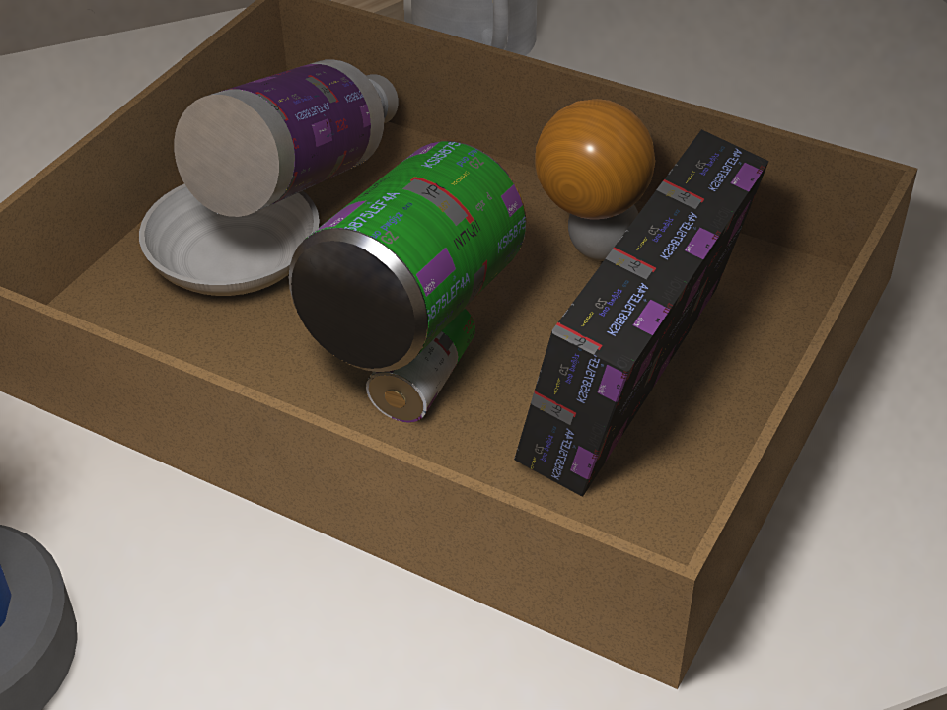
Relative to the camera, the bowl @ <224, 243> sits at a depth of 81 cm.
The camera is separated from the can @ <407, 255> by 64 cm.
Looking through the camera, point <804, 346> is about 76 cm away.
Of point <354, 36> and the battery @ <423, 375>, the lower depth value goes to the battery @ <423, 375>.
